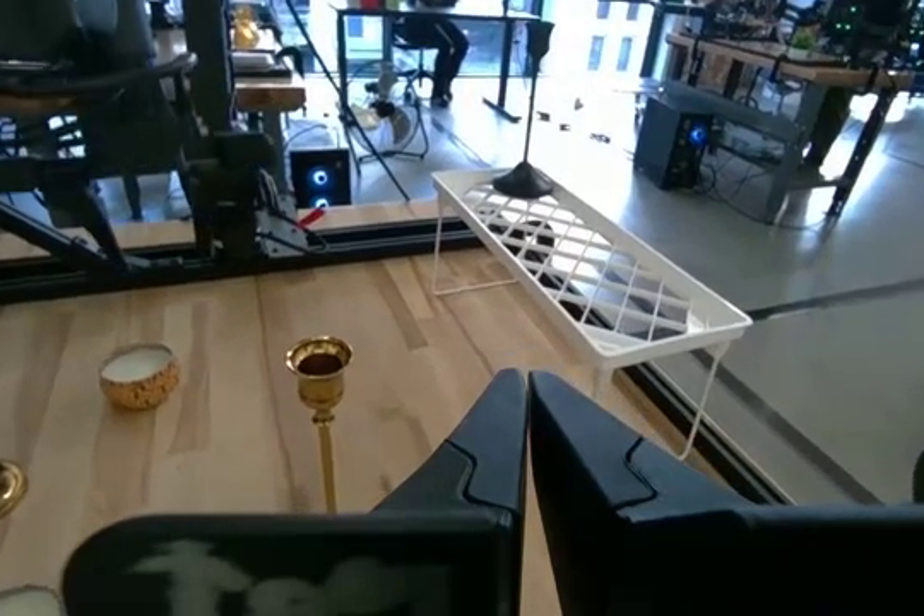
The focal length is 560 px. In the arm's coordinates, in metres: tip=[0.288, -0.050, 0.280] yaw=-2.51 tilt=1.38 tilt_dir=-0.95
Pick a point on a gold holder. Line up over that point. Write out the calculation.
Gold holder: pixel (319, 358)
Where the gripper would land: below the image
Gap right in the image ≈ -0.091 m
Gap up in the image ≈ 0.146 m
Image right, in the arm's axes = (cos(yaw), sin(yaw)) = (cos(-2.51), sin(-2.51)) = (-0.807, -0.590)
Image up, in the arm's axes = (-sin(yaw), cos(yaw)) = (0.590, -0.807)
Move = gap right × image right + gap up × image up = -0.091 × (-0.807, -0.590) + 0.146 × (0.590, -0.807) = (0.160, -0.064) m
Goal = tip + move = (0.288, -0.050) + (0.160, -0.064) = (0.448, -0.114) m
Distance to move = √(0.160² + (-0.064)²) = 0.172 m
Lined up before the move (within 0.02 m)? 0.172 ≥ 0.02, so no
